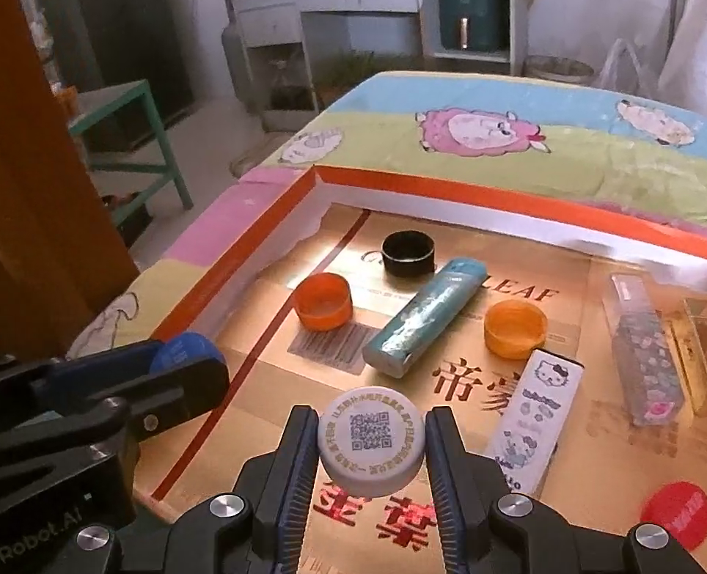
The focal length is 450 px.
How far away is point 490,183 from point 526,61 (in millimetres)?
1628

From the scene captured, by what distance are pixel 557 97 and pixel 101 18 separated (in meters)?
2.43

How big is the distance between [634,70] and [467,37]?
698 millimetres

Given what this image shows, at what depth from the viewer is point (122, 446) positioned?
9.4cm

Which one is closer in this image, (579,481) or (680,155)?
(579,481)

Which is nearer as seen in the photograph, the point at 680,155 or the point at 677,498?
the point at 677,498

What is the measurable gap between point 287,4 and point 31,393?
184.2 cm

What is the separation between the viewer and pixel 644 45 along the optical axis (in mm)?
1040

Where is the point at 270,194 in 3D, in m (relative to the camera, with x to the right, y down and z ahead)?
(-0.064, -0.072, 0.344)

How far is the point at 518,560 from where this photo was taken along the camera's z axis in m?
0.06

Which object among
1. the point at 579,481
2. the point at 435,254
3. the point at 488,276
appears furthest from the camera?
the point at 435,254

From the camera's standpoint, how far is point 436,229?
279 millimetres

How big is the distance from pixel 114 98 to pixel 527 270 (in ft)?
4.83

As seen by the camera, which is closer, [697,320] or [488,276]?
[697,320]

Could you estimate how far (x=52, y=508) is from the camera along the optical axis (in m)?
0.07

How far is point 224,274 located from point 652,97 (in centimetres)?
132.3

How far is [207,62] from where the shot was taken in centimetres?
247.3

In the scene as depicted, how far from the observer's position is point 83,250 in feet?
0.85

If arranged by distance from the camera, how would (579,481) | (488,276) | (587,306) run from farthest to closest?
(488,276), (587,306), (579,481)

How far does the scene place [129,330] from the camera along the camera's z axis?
253 mm

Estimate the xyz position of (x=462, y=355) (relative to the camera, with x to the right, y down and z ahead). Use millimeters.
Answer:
(50, 32, 204)

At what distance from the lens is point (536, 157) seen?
0.34 metres

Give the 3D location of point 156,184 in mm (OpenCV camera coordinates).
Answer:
(-742, -388, 1563)
